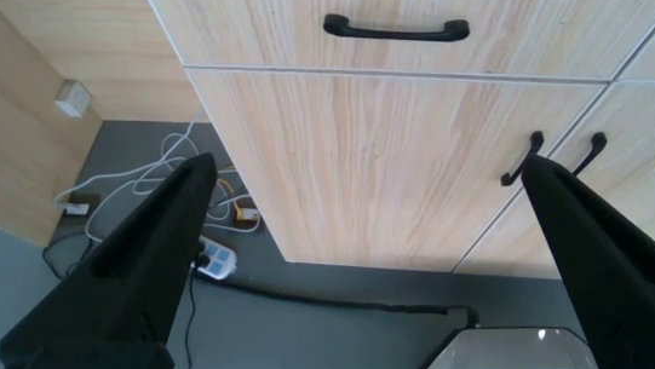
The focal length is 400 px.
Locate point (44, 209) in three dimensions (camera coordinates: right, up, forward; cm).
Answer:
(-76.9, -6.9, 111.1)

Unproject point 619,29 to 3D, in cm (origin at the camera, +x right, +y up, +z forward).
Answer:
(25.1, 13.3, 33.1)

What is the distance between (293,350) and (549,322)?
2.165 feet

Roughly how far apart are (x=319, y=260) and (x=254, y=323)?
22.9 centimetres

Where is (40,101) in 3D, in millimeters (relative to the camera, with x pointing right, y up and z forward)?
(-760, 222, 1080)

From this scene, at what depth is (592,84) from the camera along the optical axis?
0.392 meters

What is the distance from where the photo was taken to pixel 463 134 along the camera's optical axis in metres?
0.490

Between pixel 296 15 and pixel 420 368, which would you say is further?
pixel 420 368

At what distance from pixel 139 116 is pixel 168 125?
3.76 inches

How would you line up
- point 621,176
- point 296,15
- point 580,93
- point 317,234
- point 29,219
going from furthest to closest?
point 29,219, point 317,234, point 621,176, point 580,93, point 296,15

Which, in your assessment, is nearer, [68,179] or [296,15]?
[296,15]

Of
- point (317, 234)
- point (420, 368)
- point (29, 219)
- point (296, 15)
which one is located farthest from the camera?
point (29, 219)

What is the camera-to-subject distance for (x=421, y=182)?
1.991 feet

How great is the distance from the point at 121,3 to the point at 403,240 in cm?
81.8

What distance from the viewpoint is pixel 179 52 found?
397 mm

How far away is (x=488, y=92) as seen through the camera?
41.6 cm

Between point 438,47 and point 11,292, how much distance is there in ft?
4.008

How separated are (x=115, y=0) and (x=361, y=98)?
756 mm

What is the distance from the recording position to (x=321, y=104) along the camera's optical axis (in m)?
0.457

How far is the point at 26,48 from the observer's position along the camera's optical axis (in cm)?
103.3

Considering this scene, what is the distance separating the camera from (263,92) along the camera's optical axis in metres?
0.445

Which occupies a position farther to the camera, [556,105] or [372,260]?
[372,260]

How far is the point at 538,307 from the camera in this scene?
3.376ft
